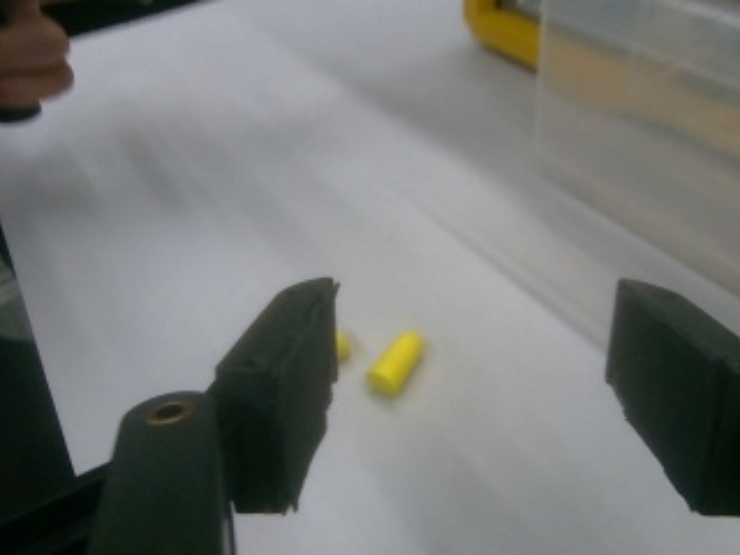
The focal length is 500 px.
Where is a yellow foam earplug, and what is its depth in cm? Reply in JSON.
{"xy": [389, 375], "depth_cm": 16.9}
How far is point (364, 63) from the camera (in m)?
0.339
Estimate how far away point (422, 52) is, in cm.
34.5
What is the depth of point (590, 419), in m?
0.168
